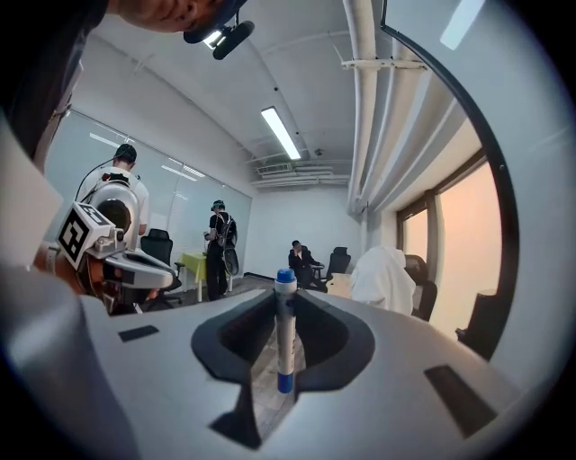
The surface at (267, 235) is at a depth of 136 inches.
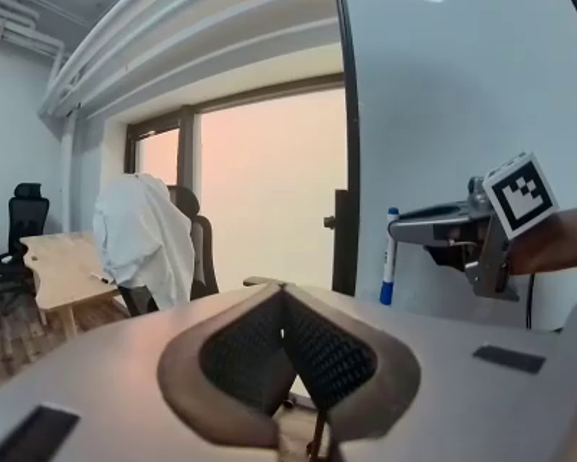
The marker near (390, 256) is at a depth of 12 inches.
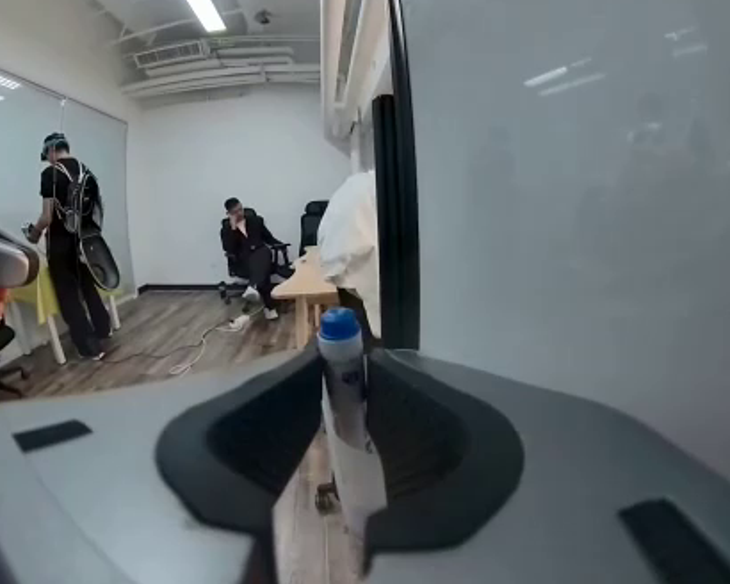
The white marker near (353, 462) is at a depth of 5 inches.
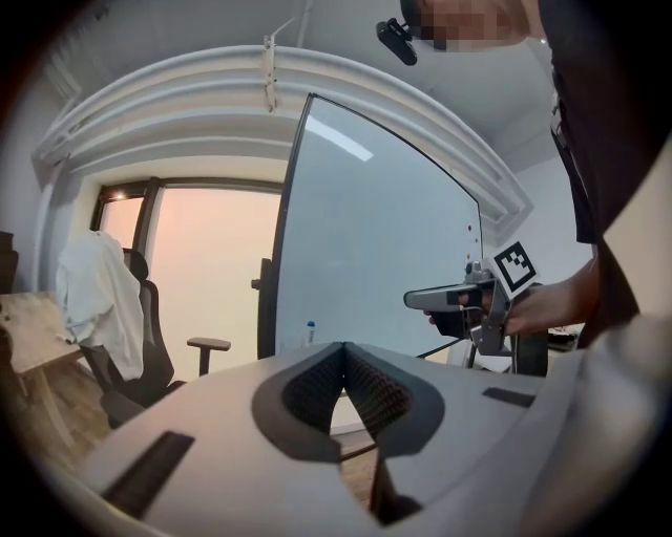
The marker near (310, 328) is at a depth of 14 inches.
